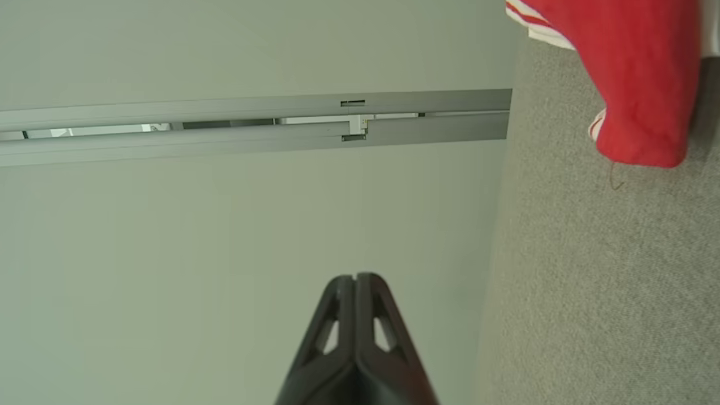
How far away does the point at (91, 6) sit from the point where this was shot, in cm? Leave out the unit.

45.6

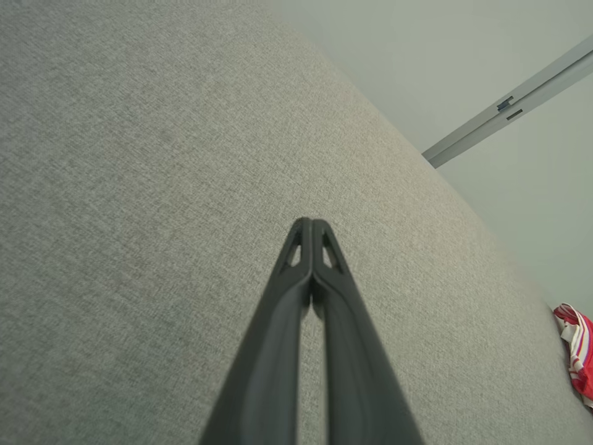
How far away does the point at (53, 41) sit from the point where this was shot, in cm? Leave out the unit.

16.0

